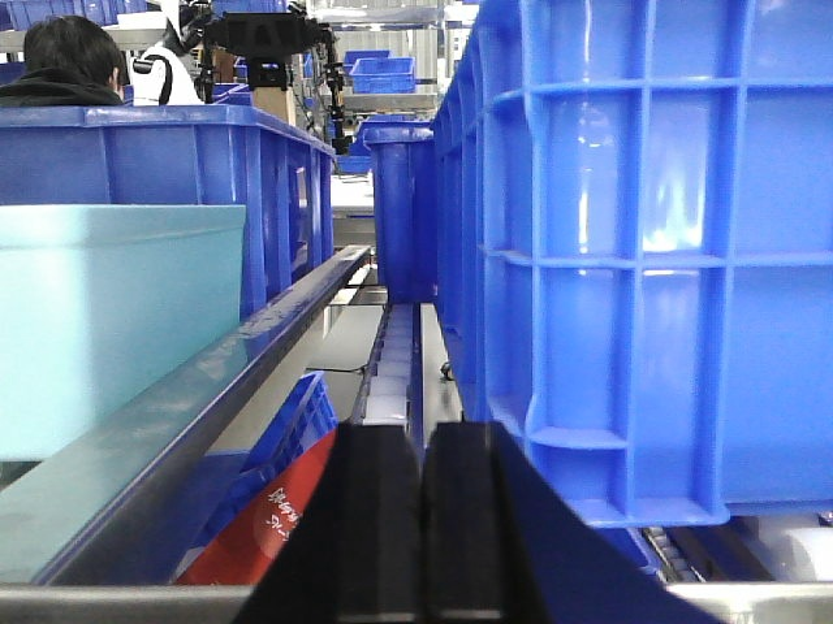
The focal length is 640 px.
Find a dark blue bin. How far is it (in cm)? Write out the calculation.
Location: (400, 146)
Opposite edges: (398, 124), (415, 302)
Apparent size = √((415 - 398)² + (302 - 124)²) = 179 px
Real size ≈ 17.1 cm
Distance from the camera = focal length × real size / apparent size = 640 × 17.1 / 179 = 61.1 cm
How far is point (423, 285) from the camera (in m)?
0.625
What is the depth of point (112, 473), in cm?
22.6
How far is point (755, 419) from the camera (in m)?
0.215
